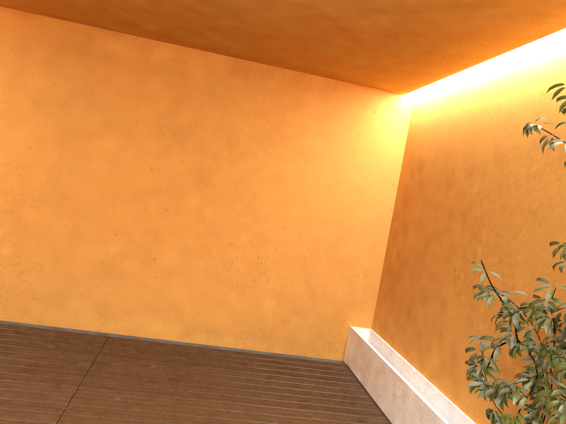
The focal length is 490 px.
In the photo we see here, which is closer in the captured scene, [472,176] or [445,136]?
[472,176]

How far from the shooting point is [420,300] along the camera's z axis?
175 inches

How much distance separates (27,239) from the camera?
4824 millimetres

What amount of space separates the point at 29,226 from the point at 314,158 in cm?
295

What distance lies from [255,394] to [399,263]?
6.42ft

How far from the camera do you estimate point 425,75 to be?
444 cm

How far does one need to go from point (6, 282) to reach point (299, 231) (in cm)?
298

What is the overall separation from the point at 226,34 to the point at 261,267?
2.35 meters

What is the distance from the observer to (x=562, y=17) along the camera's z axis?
281 centimetres

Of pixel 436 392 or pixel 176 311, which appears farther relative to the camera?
pixel 176 311

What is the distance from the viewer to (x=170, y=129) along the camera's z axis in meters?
4.97

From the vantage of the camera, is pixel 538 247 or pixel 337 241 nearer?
pixel 538 247

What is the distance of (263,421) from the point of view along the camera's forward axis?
3679 millimetres

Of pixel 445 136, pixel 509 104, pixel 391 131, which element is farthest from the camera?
pixel 391 131

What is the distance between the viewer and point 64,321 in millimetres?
4936

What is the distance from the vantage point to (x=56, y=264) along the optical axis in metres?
4.88

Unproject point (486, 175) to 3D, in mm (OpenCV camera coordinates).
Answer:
(1551, -280, 3732)

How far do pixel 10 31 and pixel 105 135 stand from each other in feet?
4.22

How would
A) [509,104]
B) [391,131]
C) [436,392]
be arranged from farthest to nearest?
[391,131] → [436,392] → [509,104]

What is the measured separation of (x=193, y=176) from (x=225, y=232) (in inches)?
26.3

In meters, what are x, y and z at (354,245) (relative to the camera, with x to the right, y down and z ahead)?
(0.78, 0.37, 5.36)

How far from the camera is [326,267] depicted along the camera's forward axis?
533cm

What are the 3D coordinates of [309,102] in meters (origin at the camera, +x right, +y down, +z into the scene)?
(0.28, -1.16, 5.17)
